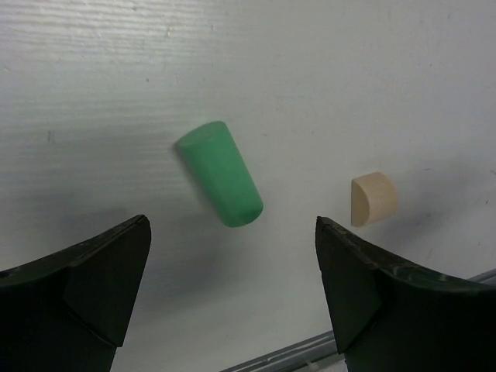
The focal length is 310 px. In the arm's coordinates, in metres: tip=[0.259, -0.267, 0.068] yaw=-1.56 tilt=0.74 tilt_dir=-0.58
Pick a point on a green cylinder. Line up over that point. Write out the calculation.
Green cylinder: at (219, 184)
Spot straight below the gripper: (196, 192)
Offset right in the image ≈ 0.006 m
Offset up in the image ≈ 0.012 m
Image right, in the arm's axes = (cos(yaw), sin(yaw)) = (cos(-1.56), sin(-1.56)) = (0.011, -1.000)
Image up, in the arm's axes = (-sin(yaw), cos(yaw)) = (1.000, 0.011)
Move = offset right * image right + offset up * image up = 0.006 * (0.011, -1.000) + 0.012 * (1.000, 0.011) = (0.012, -0.006) m
Goal = tip + move = (0.259, -0.267) + (0.012, -0.006) = (0.271, -0.273) m
Distance to move = sqrt(0.012^2 + (-0.006)^2) = 0.013 m
Already lined up (within 0.02 m)? 0.013 < 0.02, so yes
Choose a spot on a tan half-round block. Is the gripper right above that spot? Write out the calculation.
Tan half-round block: at (374, 198)
Spot straight below the gripper: (196, 192)
Offset right in the image ≈ 0.140 m
Offset up in the image ≈ -0.019 m
Image right, in the arm's axes = (cos(yaw), sin(yaw)) = (cos(-1.56), sin(-1.56)) = (0.011, -1.000)
Image up, in the arm's axes = (-sin(yaw), cos(yaw)) = (1.000, 0.011)
Move = offset right * image right + offset up * image up = 0.140 * (0.011, -1.000) + (-0.019) * (1.000, 0.011) = (-0.017, -0.140) m
Goal = tip + move = (0.259, -0.267) + (-0.017, -0.140) = (0.242, -0.407) m
Distance to move = sqrt((-0.017)^2 + (-0.140)^2) = 0.141 m
Lined up (within 0.02 m)? 0.141 >= 0.02, so no
